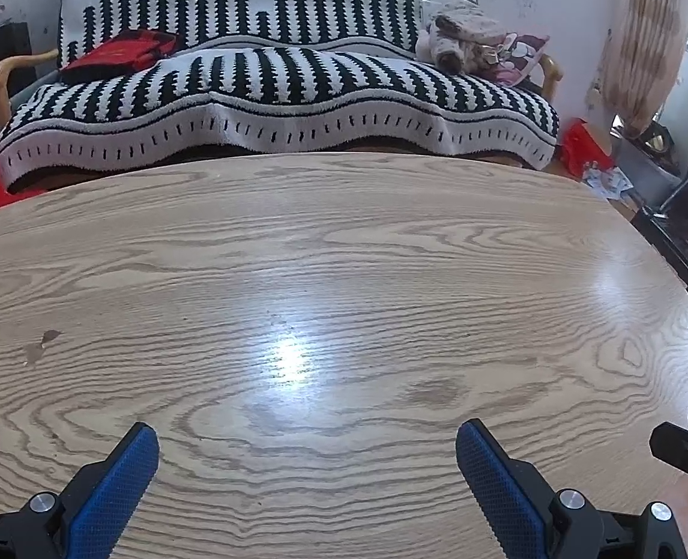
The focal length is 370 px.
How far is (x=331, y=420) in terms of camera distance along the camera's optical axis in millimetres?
226

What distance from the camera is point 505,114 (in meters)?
0.919

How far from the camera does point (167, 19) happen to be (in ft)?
2.997

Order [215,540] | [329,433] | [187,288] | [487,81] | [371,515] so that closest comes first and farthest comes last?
[215,540]
[371,515]
[329,433]
[187,288]
[487,81]

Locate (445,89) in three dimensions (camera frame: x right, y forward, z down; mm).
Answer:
(276, 863, -505)

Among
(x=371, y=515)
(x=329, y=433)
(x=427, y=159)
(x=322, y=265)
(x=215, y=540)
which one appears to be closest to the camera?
(x=215, y=540)

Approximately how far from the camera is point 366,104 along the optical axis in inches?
32.35

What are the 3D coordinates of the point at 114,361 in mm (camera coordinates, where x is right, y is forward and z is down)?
(-169, 230, 58)

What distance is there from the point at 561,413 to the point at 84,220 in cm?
51.7

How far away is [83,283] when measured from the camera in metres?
0.279

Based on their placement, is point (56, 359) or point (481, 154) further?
point (481, 154)

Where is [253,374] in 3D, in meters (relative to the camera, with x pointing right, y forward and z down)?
(-0.062, 0.242, 0.065)

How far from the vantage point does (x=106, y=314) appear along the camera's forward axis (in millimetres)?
259

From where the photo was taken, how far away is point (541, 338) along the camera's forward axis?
30.5 centimetres

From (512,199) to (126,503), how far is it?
55.0 centimetres

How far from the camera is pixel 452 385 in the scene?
25.7 centimetres

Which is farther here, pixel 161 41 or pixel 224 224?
pixel 161 41

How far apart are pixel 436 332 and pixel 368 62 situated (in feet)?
2.834

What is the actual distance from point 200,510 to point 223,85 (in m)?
0.824

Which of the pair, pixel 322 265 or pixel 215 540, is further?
pixel 322 265

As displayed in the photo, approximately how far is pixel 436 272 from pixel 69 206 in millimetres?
437

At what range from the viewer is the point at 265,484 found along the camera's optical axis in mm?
189

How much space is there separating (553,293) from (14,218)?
667 millimetres
